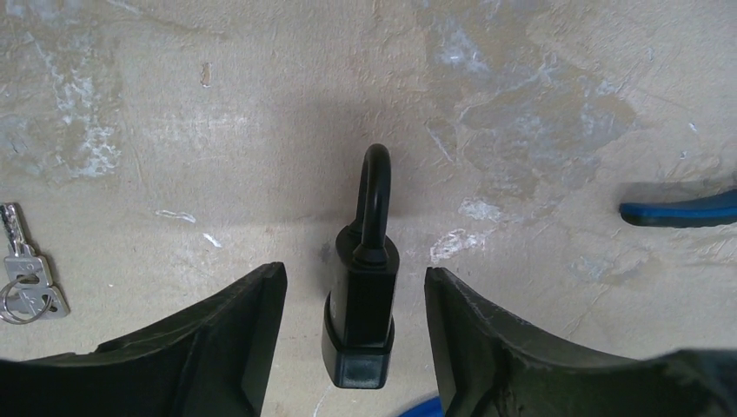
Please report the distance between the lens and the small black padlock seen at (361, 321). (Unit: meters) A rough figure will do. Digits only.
0.13
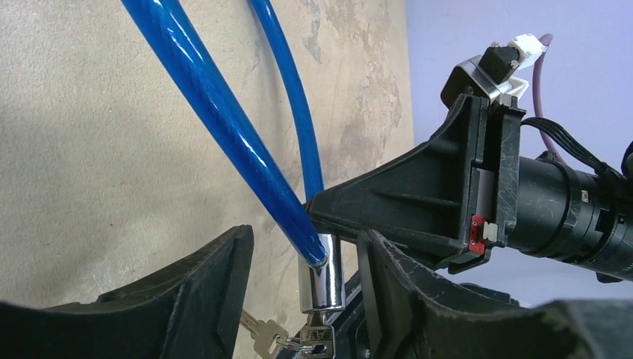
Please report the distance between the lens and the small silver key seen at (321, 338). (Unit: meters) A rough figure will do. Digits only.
0.16
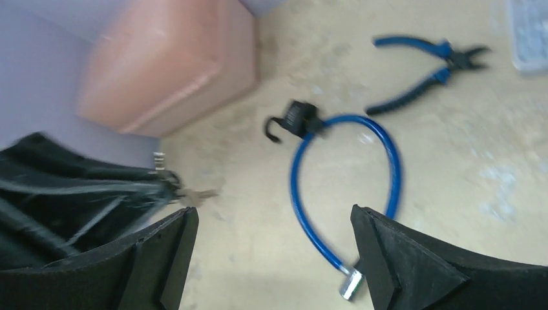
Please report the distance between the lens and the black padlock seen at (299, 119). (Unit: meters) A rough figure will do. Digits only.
0.45
